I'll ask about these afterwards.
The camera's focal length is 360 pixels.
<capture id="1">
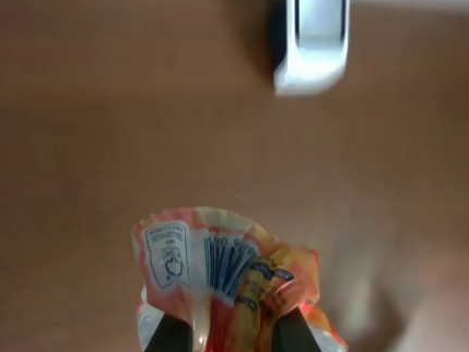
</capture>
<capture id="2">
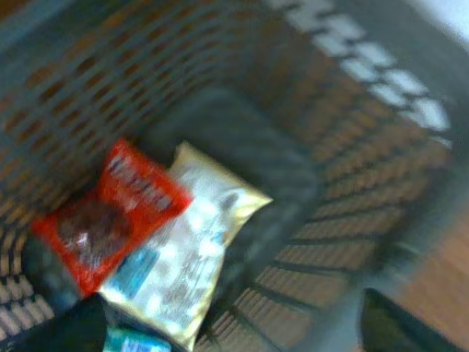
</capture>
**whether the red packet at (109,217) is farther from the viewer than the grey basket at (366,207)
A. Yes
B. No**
A.

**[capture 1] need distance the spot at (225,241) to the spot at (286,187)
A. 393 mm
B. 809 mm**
A.

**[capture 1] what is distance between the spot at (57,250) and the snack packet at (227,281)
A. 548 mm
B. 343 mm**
B.

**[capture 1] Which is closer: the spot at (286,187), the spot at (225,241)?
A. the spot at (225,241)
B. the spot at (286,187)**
A.

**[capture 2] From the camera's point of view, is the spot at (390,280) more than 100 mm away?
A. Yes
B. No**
A.

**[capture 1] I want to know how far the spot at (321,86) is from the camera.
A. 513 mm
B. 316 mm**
A.

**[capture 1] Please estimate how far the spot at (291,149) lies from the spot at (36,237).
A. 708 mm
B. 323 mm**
B.

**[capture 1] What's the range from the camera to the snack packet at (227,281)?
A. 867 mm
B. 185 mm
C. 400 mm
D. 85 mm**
D.

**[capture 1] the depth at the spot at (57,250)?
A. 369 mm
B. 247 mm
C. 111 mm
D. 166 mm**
A.

